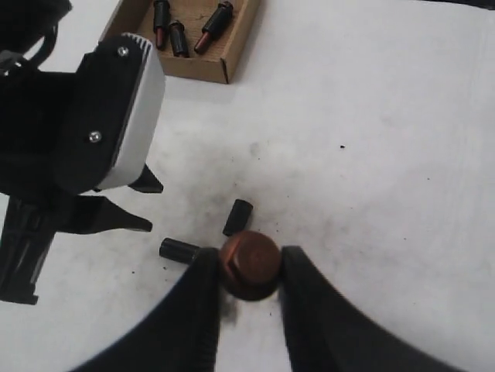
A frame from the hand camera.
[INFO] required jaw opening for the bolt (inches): 0.7
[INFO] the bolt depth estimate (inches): 4.1
